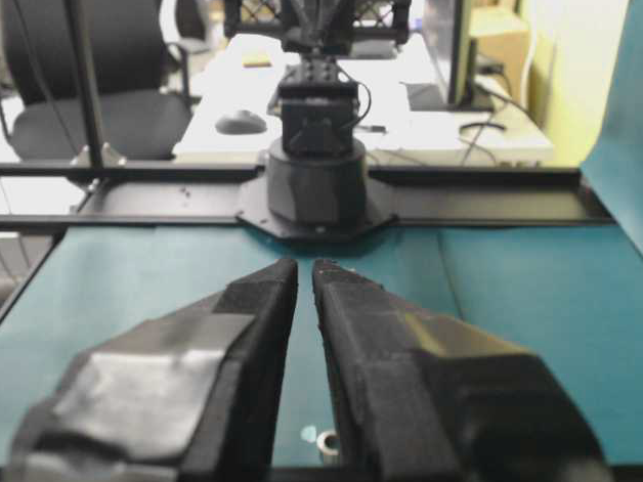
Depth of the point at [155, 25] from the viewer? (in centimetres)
185.3 centimetres
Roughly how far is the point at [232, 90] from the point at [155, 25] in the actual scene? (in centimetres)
57.4 centimetres
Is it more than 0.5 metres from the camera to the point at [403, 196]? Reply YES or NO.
YES
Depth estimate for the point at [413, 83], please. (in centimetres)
148.4 centimetres
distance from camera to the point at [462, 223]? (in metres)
0.860 metres
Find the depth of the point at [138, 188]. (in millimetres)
938 millimetres
